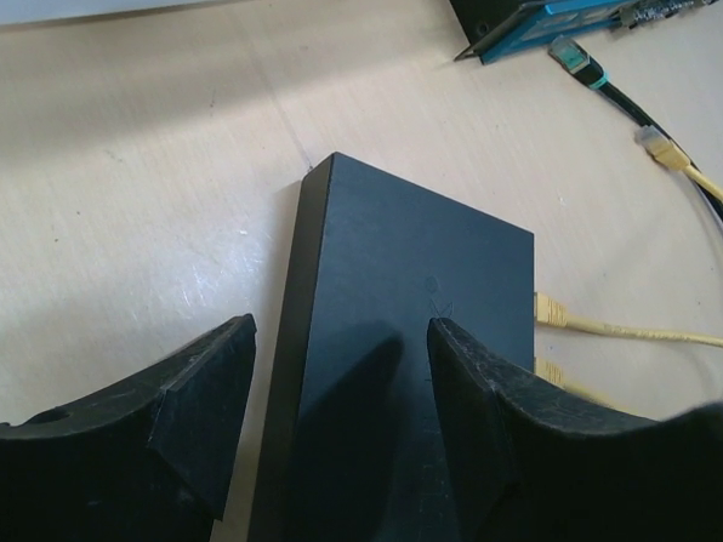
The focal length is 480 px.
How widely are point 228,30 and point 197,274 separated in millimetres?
92

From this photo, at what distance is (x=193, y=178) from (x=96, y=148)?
0.095ft

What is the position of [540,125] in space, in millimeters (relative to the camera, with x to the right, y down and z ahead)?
(99, -81, 263)

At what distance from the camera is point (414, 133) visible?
8.33 inches

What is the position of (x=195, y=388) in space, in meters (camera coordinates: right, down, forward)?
(-0.034, 0.024, 0.097)

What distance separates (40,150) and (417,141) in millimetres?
142

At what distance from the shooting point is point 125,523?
6.9 cm

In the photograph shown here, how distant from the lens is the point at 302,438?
0.422 ft

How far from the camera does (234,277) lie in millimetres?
156

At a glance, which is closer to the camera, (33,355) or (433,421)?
(33,355)

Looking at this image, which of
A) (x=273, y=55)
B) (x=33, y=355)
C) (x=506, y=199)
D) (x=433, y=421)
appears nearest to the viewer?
(x=33, y=355)

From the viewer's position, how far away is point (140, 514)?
7.2 cm

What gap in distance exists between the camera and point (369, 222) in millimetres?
157

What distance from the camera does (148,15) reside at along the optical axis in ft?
0.520

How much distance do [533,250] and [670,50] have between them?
301 millimetres

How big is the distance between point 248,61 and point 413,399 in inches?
5.29

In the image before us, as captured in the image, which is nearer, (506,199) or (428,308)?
(428,308)

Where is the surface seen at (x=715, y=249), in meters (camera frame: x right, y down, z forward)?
(0.262, -0.016, 0.349)

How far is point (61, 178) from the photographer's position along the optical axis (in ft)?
0.444

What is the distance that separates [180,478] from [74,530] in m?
0.028

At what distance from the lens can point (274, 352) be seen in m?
0.158

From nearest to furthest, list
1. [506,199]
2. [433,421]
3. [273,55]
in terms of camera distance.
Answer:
1. [433,421]
2. [273,55]
3. [506,199]

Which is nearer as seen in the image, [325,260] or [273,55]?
[325,260]
